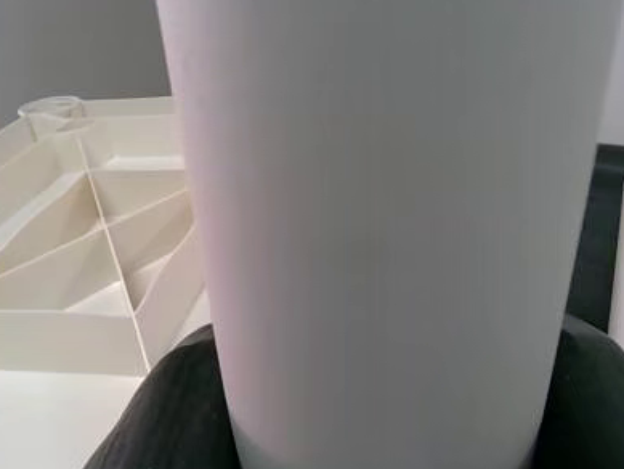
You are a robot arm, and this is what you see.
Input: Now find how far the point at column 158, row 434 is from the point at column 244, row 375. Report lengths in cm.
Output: About 1.0 cm
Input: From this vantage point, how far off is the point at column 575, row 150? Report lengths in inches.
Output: About 2.2 in
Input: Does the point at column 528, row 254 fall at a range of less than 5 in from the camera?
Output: Yes
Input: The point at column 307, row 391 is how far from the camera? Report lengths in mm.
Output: About 57 mm
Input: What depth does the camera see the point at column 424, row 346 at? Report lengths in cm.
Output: About 5.4 cm
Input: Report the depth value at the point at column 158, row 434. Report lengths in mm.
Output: About 61 mm
